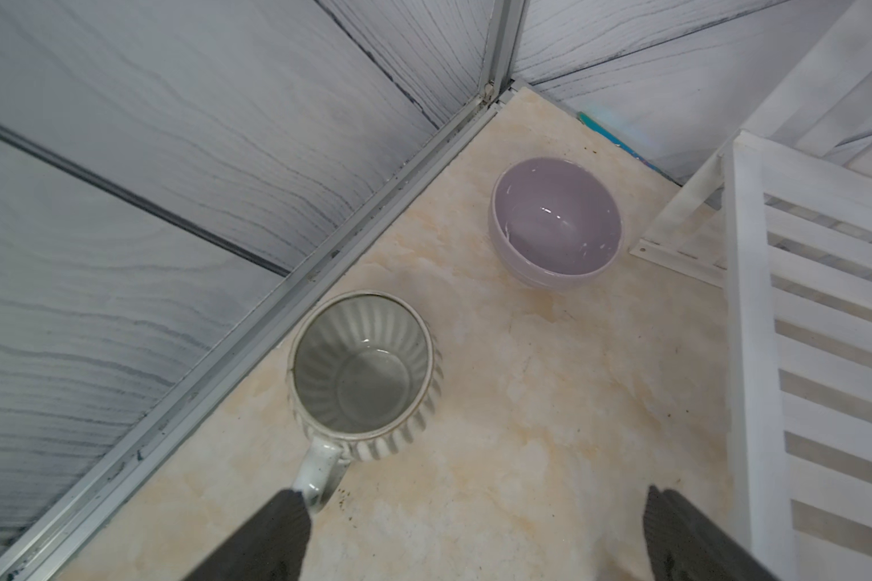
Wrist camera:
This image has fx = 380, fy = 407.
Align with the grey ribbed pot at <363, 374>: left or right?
left
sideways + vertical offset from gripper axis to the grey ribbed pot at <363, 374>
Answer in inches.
left: 3.0 inches / down: 4.0 inches
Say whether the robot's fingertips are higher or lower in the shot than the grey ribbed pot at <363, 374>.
lower
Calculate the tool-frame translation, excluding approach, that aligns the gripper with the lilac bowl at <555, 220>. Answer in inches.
right: 3.4 inches / down: 1.1 inches
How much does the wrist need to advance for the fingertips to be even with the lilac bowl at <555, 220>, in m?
0.290 metres
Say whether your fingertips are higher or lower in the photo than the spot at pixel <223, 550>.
higher
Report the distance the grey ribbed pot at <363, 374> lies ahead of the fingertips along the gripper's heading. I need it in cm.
16.8 centimetres
